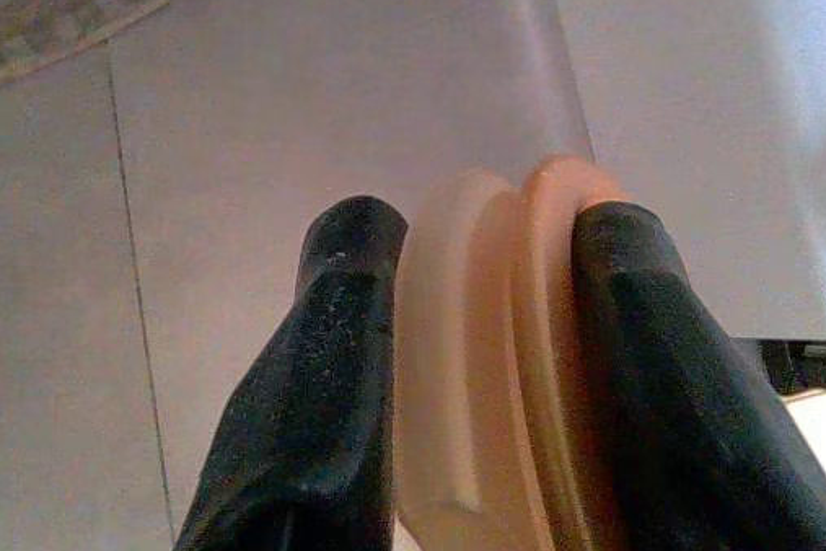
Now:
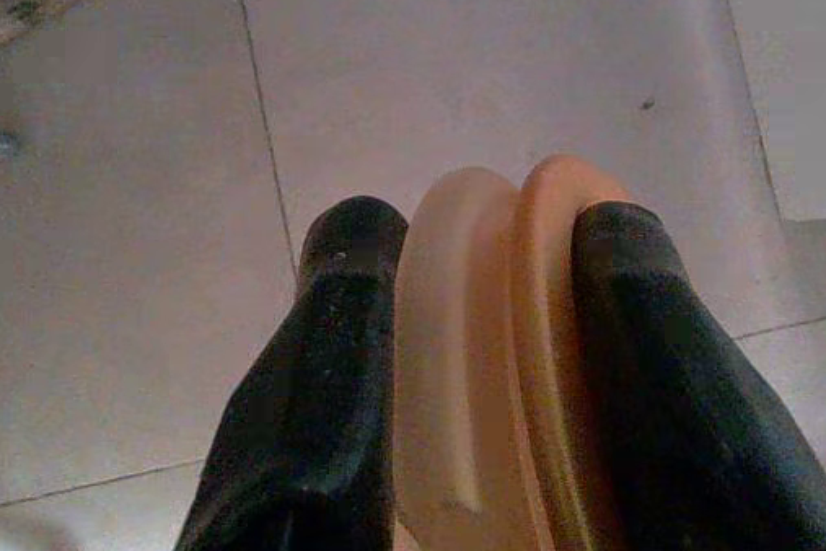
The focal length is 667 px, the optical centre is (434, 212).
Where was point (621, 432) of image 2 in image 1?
on the gripper
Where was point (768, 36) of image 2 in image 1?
[622, 160]
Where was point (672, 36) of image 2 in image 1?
[532, 158]
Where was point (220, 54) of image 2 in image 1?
[90, 167]
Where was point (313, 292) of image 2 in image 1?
on the gripper
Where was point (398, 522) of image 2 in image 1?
on the gripper
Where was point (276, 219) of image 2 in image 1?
[136, 333]
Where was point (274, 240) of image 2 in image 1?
[132, 355]
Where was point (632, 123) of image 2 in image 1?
hidden
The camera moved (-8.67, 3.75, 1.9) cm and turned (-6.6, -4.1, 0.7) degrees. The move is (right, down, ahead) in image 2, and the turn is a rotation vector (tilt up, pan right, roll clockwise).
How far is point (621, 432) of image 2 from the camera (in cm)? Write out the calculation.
Same point in image 1: it moves with the camera, so can't triangulate
Depth ~ 6.3 cm
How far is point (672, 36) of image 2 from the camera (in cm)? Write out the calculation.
Same point in image 1: (532, 158)
Lens distortion: small
Without the rotation = (532, 158) rotated by (6.6, 4.1, -0.7) degrees = (582, 77)
Parallax in x = 582 - 672 = -90 px
Pixels from centre = 582 - 434 = 148 px
Depth = (focal length * move right - pixels from centre * move ahead) / parallax = (667 * (-8.67) - 148 * 1.9) / (-90) = (-5782.89 - 281.2) / (-90) = -6064.09 / (-90) = 67.4 cm
